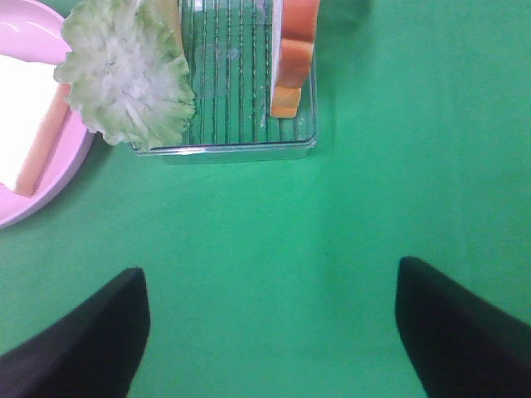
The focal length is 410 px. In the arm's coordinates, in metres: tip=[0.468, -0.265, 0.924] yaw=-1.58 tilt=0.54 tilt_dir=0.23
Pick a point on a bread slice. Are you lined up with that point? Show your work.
Bread slice: at (34, 107)
Spot straight below the gripper: (295, 267)
Error right in the image ≈ -0.210 m
Error up in the image ≈ 0.127 m
Image right, in the arm's axes = (cos(yaw), sin(yaw)) = (cos(-1.58), sin(-1.58)) = (-0.009, -1.000)
Image up, in the arm's axes = (-sin(yaw), cos(yaw)) = (1.000, -0.009)
Move = error right * image right + error up * image up = -0.210 * (-0.009, -1.000) + 0.127 * (1.000, -0.009) = (0.129, 0.209) m
Target = tip + move = (0.468, -0.265) + (0.129, 0.209) = (0.597, -0.056) m
Distance to move = sqrt(0.129^2 + 0.209^2) = 0.246 m
Lined up (within 0.02 m)? 0.246 >= 0.02, so no
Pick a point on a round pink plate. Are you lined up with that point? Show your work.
Round pink plate: at (30, 25)
Spot straight below the gripper: (295, 267)
Error right in the image ≈ -0.235 m
Error up in the image ≈ 0.212 m
Image right, in the arm's axes = (cos(yaw), sin(yaw)) = (cos(-1.58), sin(-1.58)) = (-0.009, -1.000)
Image up, in the arm's axes = (-sin(yaw), cos(yaw)) = (1.000, -0.009)
Move = error right * image right + error up * image up = -0.235 * (-0.009, -1.000) + 0.212 * (1.000, -0.009) = (0.214, 0.233) m
Target = tip + move = (0.468, -0.265) + (0.214, 0.233) = (0.682, -0.032) m
Distance to move = sqrt(0.214^2 + 0.233^2) = 0.316 m
Lined up (within 0.02 m)? 0.316 >= 0.02, so no
